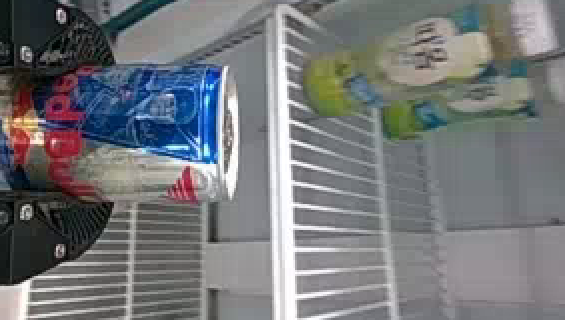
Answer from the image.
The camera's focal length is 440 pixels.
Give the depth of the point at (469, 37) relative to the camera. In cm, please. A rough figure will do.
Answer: about 29 cm
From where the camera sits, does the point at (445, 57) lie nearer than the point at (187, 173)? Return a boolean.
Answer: false
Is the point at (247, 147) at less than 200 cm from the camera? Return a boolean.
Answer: true
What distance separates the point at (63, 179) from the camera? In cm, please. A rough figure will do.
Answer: about 15 cm
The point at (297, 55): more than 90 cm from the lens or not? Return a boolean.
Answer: false
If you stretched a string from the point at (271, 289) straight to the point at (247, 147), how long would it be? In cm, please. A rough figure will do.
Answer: about 26 cm
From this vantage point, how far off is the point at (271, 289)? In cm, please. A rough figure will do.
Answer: about 75 cm
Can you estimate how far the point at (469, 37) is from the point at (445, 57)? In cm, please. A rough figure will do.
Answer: about 2 cm
